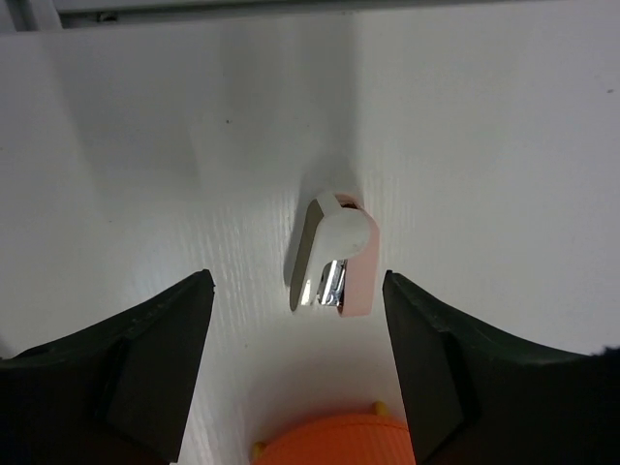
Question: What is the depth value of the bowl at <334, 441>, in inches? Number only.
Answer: 8.9

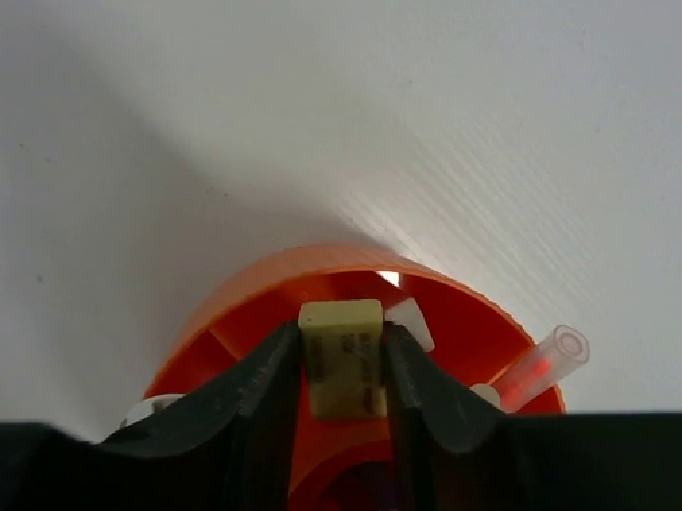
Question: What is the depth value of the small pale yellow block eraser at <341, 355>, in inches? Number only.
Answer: 5.4

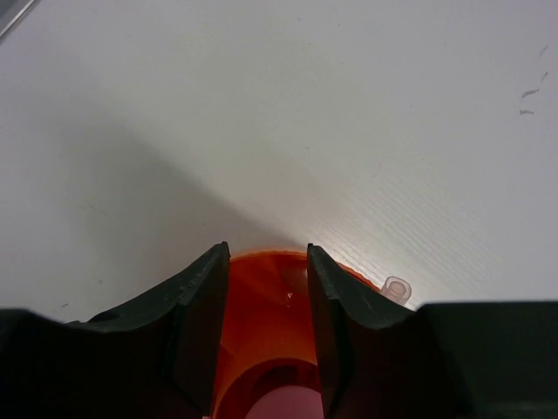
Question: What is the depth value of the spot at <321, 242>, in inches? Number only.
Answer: 10.6

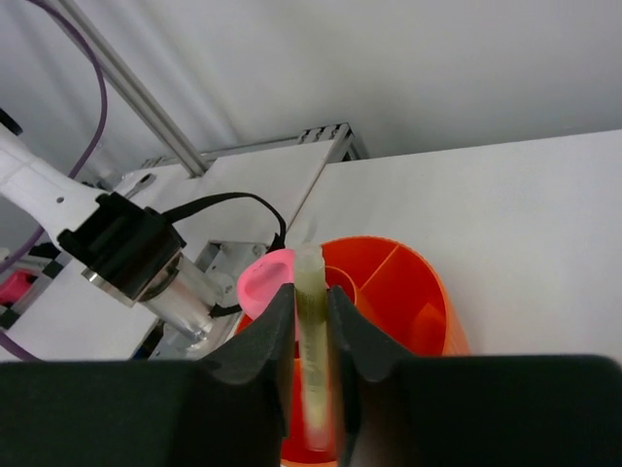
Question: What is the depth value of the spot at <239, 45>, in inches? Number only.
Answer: 23.0

